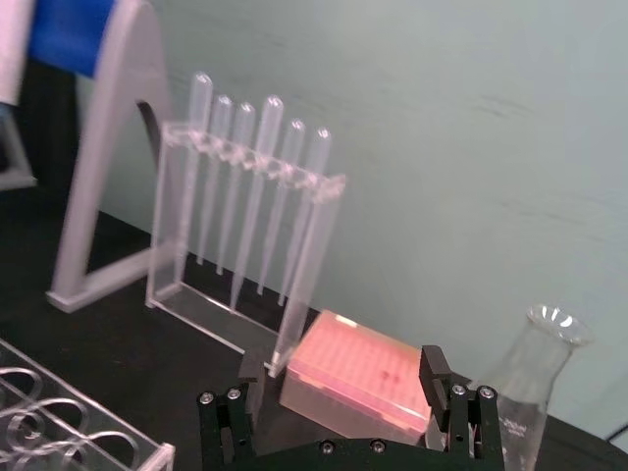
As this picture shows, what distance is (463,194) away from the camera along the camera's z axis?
2.073ft

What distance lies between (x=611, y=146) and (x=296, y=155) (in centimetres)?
49.1

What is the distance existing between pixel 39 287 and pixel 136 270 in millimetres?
92

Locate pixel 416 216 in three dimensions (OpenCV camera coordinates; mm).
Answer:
(180, -35, 675)

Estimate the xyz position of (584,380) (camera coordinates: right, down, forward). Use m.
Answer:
(0.468, 0.249, 0.660)

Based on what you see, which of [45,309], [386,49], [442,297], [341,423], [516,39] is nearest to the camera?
[341,423]

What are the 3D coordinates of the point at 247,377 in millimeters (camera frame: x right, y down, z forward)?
(-24, 53, 144)

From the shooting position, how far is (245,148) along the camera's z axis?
32.1 centimetres

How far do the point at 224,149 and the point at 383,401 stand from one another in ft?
0.777

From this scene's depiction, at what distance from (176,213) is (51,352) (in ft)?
0.513

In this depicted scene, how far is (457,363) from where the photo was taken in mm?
750

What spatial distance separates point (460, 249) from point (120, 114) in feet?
1.813

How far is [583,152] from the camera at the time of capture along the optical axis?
55.1cm

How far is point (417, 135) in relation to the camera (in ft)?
2.062

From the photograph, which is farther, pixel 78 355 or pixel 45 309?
pixel 45 309

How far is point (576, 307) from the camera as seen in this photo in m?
0.623

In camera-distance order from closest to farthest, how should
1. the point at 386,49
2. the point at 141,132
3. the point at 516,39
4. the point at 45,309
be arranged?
the point at 45,309, the point at 516,39, the point at 386,49, the point at 141,132

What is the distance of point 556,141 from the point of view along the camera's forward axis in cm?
55.9

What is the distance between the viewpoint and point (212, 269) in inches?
19.26

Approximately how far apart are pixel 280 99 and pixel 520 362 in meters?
0.588

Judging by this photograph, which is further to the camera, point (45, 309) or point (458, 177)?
point (458, 177)

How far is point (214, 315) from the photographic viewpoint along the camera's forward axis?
1.327 feet

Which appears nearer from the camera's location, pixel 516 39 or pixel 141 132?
pixel 516 39
